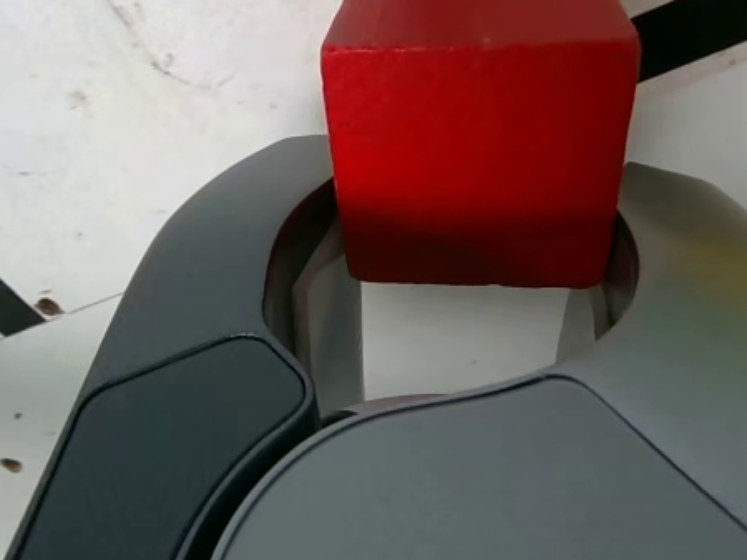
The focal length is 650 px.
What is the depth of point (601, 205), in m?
0.088
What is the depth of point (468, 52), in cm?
8.1
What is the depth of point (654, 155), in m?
0.181
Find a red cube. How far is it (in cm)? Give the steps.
Pixel: (482, 78)
Opposite edges: (329, 122), (628, 122)
Apparent size = 628 - 329 = 299 px
Actual size ~ 3.9 cm
Depth = focal length * actual size / apparent size = 650 * 3.9 / 299 = 8.5 cm
